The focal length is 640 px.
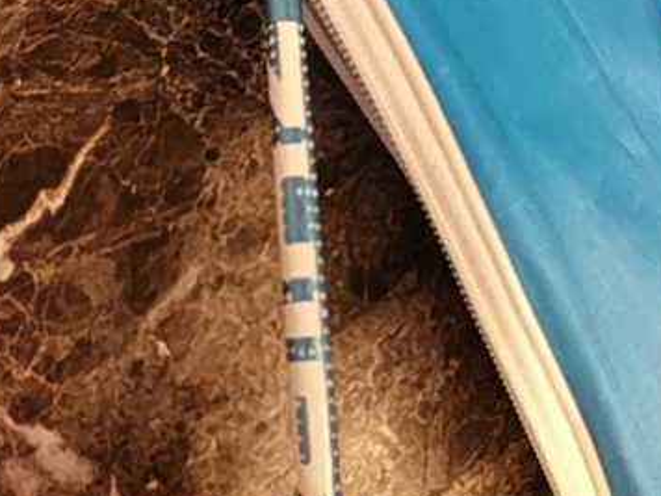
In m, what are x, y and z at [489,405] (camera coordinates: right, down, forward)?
(0.040, 0.040, 0.154)

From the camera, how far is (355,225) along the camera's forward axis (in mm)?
146

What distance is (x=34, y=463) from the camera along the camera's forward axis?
4.44 inches

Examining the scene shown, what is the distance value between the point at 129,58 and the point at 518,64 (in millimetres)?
83

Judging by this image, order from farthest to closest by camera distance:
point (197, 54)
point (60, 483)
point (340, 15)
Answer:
point (197, 54), point (60, 483), point (340, 15)

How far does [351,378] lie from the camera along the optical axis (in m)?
0.141

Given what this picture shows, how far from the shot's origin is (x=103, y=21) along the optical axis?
0.129 m

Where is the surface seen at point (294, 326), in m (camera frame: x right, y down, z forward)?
(-0.005, 0.011, 0.090)

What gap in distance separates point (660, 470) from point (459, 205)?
0.262 ft

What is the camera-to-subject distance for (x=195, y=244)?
0.431 ft

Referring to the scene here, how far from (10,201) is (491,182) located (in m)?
0.094

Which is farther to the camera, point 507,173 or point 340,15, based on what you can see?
point 507,173

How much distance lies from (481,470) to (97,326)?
0.319 ft

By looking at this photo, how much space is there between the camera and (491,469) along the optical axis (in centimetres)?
15.1

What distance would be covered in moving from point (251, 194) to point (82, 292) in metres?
0.042

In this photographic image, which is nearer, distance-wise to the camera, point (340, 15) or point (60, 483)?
point (340, 15)

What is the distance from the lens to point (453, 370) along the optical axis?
15.1 centimetres

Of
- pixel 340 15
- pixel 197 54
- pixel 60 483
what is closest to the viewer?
pixel 340 15

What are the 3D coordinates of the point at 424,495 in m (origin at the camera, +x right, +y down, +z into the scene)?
(0.022, 0.059, 0.144)

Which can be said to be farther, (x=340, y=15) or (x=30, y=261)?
(x=30, y=261)

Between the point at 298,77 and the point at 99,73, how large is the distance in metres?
0.059

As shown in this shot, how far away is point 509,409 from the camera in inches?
6.14

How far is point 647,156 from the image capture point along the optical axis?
13.1cm
